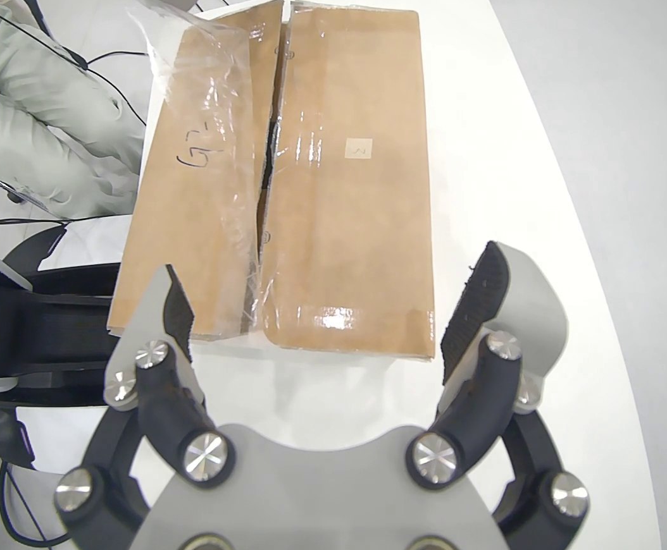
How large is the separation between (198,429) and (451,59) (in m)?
0.535

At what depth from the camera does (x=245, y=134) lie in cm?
24.1

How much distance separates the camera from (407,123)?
23.0 cm

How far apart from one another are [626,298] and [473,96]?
3.048ft

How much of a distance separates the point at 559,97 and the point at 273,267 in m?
1.400

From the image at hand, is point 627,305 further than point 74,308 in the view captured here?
Yes

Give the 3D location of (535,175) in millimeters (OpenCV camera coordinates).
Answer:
(258, -126, 365)

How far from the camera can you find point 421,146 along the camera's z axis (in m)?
0.225

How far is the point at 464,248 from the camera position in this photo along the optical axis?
0.359 meters

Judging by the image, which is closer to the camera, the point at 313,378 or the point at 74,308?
the point at 313,378

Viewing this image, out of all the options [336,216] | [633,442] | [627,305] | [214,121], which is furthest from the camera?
[627,305]

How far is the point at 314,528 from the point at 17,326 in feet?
2.678

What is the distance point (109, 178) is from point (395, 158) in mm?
923

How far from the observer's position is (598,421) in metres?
0.307

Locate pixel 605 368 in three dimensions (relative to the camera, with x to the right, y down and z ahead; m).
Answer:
(0.298, 0.105, 0.317)

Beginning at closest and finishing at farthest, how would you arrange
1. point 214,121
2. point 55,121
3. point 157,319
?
point 157,319
point 214,121
point 55,121

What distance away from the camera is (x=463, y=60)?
1.342 feet

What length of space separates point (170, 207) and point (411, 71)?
23.4 centimetres

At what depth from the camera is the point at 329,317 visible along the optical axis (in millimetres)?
199

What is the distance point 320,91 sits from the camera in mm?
241

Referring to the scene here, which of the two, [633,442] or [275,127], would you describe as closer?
[275,127]

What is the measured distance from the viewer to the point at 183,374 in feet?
0.271

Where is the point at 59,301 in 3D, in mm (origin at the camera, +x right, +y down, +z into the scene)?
(-600, 60, 632)
